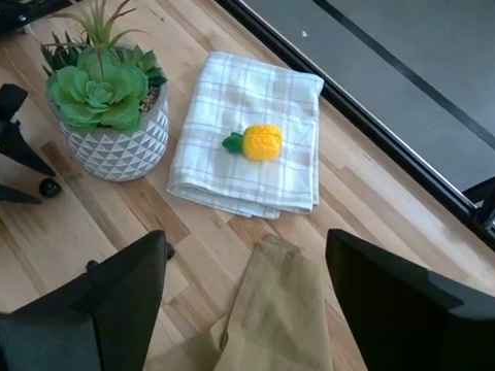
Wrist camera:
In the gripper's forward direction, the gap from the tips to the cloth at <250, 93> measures 44.0 cm.
